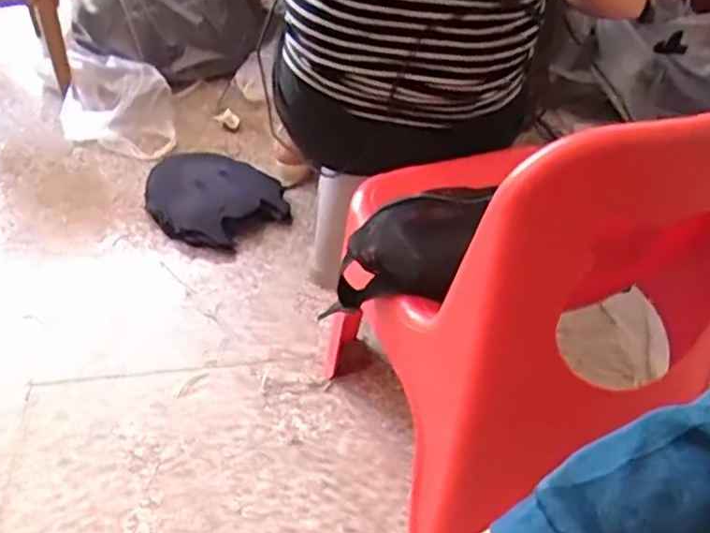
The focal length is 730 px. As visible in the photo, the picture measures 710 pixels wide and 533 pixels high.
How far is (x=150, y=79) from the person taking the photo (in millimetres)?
1599

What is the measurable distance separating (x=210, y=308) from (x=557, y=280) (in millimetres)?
685

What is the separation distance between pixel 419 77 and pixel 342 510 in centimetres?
56.5

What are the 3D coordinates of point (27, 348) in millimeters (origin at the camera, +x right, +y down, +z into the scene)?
(-494, 124, 1111)

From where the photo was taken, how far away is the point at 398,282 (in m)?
0.771

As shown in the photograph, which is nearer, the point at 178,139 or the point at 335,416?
the point at 335,416

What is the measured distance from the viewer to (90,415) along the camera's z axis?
1.030 metres

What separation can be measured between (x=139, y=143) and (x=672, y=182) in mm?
1231

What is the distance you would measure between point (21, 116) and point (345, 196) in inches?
37.91

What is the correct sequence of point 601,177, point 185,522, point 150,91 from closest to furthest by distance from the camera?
1. point 601,177
2. point 185,522
3. point 150,91

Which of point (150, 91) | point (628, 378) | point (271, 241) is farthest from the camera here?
point (150, 91)

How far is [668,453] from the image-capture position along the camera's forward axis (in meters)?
0.307

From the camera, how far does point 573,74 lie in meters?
1.678

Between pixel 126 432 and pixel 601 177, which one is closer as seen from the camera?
pixel 601 177

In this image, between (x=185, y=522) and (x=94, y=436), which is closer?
(x=185, y=522)

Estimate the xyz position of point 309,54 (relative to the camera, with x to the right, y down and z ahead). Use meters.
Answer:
(-0.062, -0.284, 0.988)

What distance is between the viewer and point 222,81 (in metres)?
1.790

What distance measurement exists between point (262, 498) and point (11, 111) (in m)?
1.175

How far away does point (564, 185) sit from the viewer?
0.543m

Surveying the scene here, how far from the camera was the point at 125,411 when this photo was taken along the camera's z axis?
1.033 meters

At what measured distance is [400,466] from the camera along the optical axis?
3.155 ft

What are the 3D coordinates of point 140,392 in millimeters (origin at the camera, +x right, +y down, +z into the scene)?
(-308, 182, 1058)

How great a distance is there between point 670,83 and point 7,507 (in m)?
1.323
